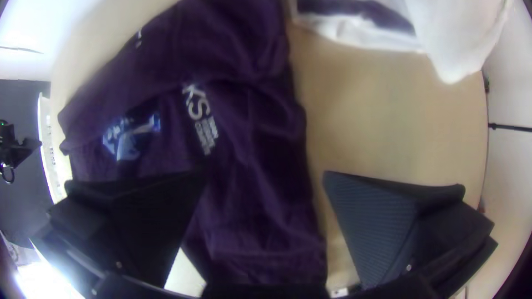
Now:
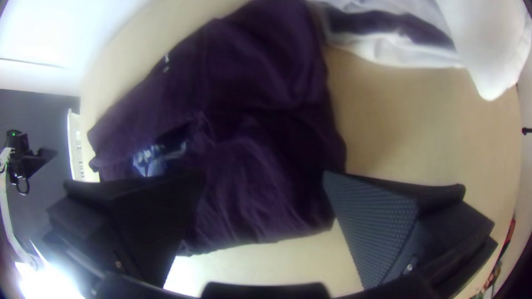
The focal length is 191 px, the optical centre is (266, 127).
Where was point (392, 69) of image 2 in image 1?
[353, 49]
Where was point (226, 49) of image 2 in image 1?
[197, 24]
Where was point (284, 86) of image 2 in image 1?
[249, 58]
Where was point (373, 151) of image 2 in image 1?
[332, 122]
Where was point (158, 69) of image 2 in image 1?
[131, 44]
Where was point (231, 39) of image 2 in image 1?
[202, 16]
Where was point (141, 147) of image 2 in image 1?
[111, 123]
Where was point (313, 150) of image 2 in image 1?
[275, 118]
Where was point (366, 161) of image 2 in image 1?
[325, 132]
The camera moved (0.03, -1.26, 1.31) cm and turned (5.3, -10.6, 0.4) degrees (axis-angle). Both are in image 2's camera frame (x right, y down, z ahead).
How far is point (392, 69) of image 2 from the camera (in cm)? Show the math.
Same point in image 1: (353, 49)
Lens distortion: too large to triangulate
Depth ≈ 16.5 cm
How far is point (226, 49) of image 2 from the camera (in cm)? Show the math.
Same point in image 1: (197, 24)
Lens distortion: too large to triangulate
Depth ≈ 17.7 cm
